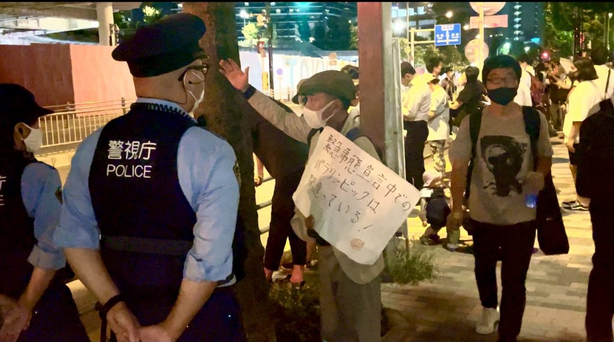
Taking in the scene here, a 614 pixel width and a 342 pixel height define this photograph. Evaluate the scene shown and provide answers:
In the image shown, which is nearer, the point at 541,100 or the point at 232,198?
the point at 232,198

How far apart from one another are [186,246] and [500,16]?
15.3 metres

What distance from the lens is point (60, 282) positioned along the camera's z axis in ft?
8.30

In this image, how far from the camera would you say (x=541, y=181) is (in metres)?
3.49

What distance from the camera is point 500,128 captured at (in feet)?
11.7

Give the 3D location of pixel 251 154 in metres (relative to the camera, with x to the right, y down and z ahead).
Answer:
(-0.32, -0.10, 3.48)

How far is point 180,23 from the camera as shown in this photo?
1.97 metres

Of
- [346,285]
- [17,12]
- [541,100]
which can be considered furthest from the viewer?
[17,12]

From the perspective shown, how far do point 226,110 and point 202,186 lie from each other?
1516 millimetres

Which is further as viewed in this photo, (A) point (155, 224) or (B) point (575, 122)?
(B) point (575, 122)

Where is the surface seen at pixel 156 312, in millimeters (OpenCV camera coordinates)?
(-494, 464, 1968)

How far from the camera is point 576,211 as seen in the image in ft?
26.2

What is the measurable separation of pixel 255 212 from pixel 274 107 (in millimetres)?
647

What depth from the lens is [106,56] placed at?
90.8ft

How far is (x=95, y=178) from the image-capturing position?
194cm

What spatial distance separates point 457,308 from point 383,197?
79.4 inches

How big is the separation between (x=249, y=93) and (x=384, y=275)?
2.44 m

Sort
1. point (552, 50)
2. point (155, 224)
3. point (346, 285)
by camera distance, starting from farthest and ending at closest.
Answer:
point (552, 50) → point (346, 285) → point (155, 224)

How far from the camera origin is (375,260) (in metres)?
3.01

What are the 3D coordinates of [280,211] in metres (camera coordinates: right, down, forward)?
(-0.22, 0.33, 4.93)

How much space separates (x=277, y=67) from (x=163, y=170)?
34.3 metres

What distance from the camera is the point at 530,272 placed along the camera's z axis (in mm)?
5488

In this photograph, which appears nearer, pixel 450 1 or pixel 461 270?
pixel 450 1
